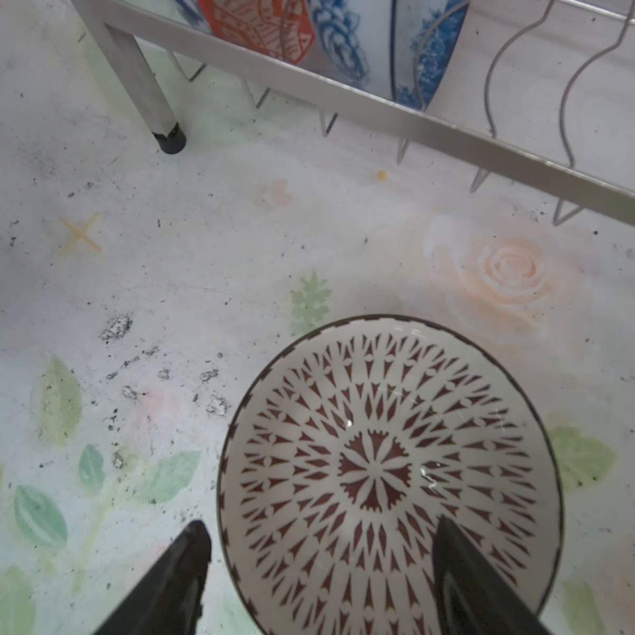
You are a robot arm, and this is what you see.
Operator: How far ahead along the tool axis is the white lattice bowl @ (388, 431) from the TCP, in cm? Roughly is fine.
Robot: 7
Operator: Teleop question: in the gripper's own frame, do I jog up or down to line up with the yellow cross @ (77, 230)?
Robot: up
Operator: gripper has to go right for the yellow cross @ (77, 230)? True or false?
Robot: false
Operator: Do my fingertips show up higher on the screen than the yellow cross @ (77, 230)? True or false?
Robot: false
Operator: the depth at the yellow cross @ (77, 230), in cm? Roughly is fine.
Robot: 21
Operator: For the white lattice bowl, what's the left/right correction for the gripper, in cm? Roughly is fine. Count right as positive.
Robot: 3
